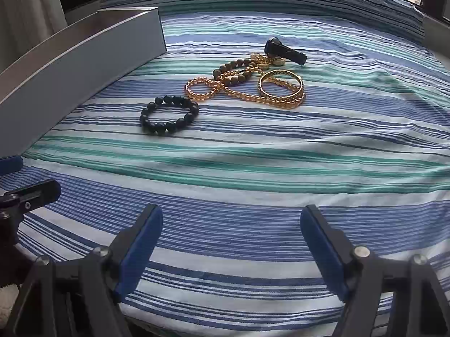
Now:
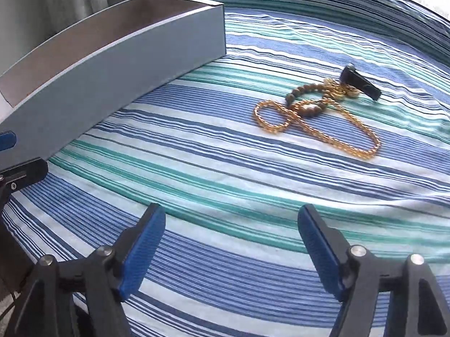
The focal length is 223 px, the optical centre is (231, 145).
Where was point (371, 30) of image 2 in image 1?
[308, 14]
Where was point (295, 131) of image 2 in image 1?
[221, 96]
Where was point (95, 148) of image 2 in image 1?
[58, 137]
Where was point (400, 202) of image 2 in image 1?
[329, 138]
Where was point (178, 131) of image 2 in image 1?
[124, 112]
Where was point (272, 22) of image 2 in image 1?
[211, 20]
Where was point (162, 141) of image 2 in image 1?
[112, 122]
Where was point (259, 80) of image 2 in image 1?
[194, 65]
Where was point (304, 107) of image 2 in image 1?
[229, 78]
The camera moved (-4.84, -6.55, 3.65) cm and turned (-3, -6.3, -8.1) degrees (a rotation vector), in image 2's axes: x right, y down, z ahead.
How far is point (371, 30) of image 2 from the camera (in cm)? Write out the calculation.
Same point in image 1: (308, 14)
Lens distortion: too large to triangulate
Depth ≈ 48.9 cm
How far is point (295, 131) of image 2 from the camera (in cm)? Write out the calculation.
Same point in image 1: (221, 96)
Lens distortion: small
Without the rotation = (221, 96) rotated by (3, 6.3, 8.1) degrees = (253, 84)
Shift in y = 84 − 131 = -47 px
Pixels from centre = 84 − 145 = -61 px
Depth = (focal length × move down − pixels from centre × move ahead) ÷ shift = (223 × (-6.55) − (-61) × 3.65) ÷ (-47) = (-1460.65 − (-222.65)) ÷ (-47) = -1238 ÷ (-47) = 26.3 cm
